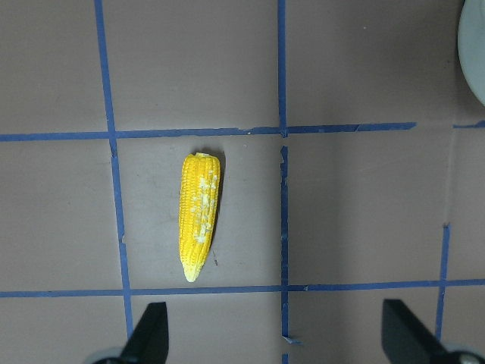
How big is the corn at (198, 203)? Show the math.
Real span ≈ 18.5 cm
Endpoints: (192, 281), (202, 153)
Span in pixels = √((202 − 192)² + (281 − 153)²) = 128 px
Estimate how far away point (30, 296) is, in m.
0.54
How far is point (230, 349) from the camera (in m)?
0.56
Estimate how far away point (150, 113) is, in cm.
48.7
